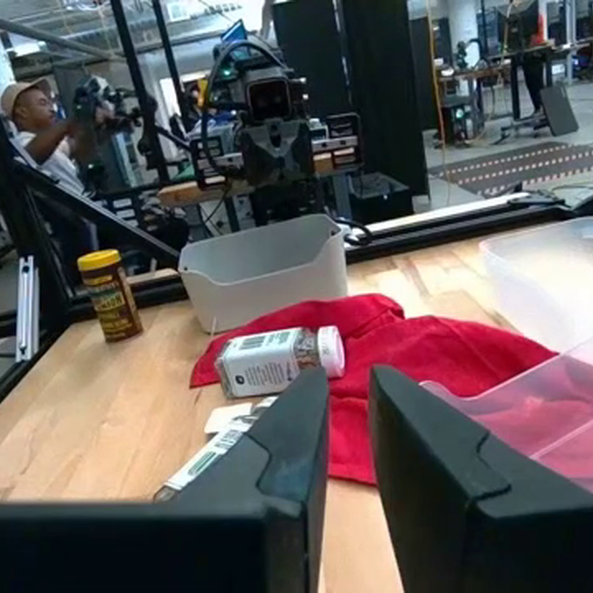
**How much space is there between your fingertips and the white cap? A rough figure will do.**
about 34 cm

